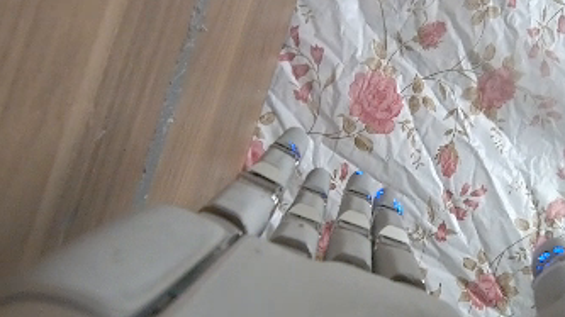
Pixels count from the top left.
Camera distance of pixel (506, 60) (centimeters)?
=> 48.2 centimeters
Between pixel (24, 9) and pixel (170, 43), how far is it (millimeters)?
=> 102 millimeters
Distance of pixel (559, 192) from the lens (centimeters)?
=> 48.0 centimeters
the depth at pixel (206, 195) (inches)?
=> 16.8 inches
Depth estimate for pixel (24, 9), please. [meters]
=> 0.162 meters
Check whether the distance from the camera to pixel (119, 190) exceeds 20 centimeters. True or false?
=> true
